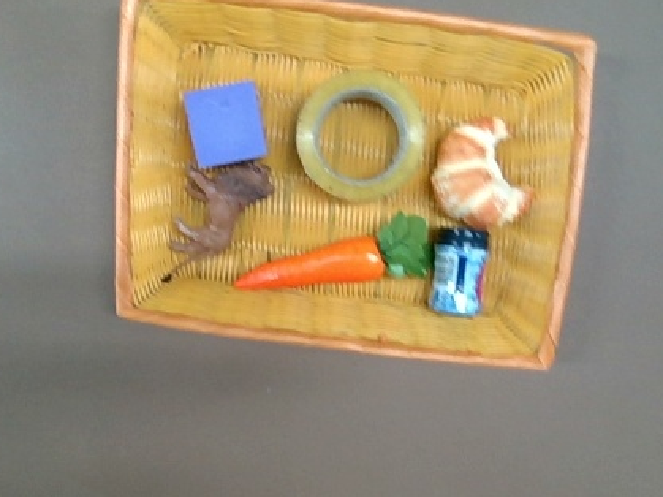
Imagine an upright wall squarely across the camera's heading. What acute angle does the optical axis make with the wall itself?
4 degrees
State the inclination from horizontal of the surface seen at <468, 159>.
14 degrees
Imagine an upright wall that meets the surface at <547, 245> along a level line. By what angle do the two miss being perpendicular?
61 degrees
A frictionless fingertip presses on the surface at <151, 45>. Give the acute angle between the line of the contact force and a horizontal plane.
21 degrees
